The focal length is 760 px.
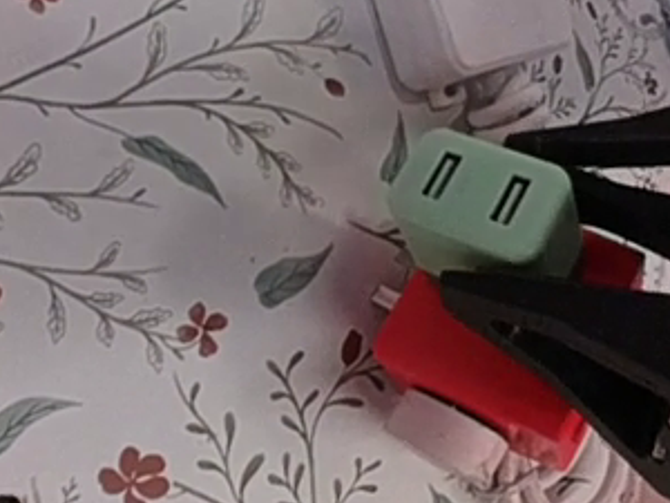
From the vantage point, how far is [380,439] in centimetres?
25.1

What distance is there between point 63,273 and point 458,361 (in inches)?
4.15

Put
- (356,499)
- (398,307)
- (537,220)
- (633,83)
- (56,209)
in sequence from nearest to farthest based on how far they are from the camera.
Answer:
(537,220) < (56,209) < (398,307) < (356,499) < (633,83)

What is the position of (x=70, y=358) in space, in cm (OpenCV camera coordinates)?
(-6.8, 2.9, 18.8)

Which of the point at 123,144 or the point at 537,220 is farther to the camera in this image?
the point at 123,144

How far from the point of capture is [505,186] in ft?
0.550

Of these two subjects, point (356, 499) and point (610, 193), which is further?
point (356, 499)

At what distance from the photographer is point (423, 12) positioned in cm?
23.9

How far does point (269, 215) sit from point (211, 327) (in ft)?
0.126

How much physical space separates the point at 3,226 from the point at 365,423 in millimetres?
130

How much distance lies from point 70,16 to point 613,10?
284 mm

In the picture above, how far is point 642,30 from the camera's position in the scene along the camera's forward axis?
1.251 ft

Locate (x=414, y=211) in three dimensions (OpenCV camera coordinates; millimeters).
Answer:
(18, -9, 172)

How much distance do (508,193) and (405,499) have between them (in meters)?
0.135

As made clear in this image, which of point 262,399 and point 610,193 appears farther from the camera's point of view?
point 262,399

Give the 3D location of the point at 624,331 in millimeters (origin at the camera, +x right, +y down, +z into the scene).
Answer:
(56, 16, 141)

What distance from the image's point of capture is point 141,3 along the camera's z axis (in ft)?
0.669

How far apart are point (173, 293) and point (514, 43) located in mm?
148

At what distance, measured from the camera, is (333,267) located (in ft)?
0.796

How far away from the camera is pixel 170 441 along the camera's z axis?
8.04 inches

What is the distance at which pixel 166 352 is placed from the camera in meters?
0.205

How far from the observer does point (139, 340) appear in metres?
0.200

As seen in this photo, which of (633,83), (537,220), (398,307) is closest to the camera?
(537,220)
